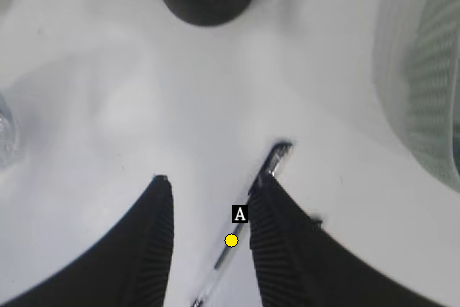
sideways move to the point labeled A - Right by 0.7 in.
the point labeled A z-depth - 11.6 in.
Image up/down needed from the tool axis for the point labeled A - Down.
